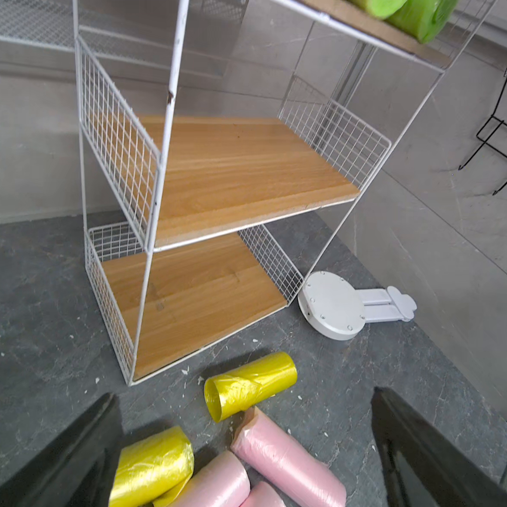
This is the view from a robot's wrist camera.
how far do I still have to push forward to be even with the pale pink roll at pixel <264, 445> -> ~14.6 centimetres.
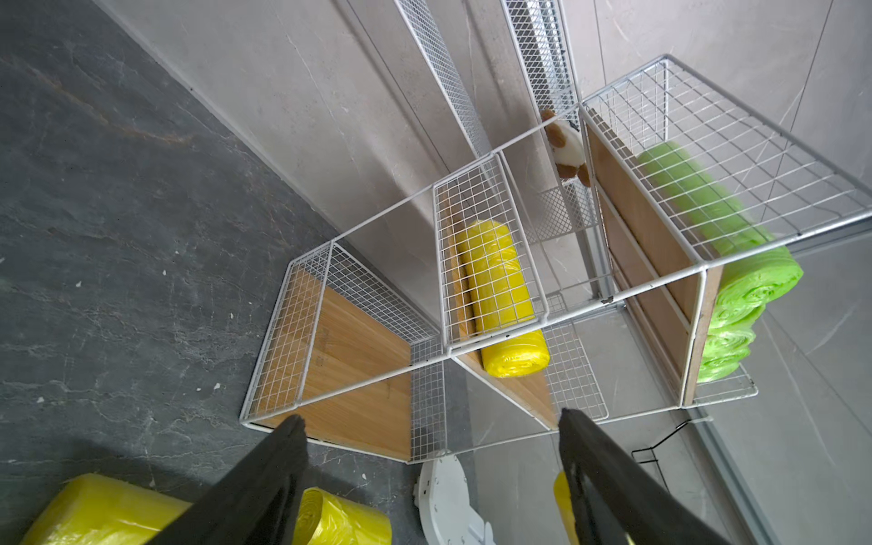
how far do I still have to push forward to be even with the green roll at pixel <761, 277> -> ~9.9 centimetres.
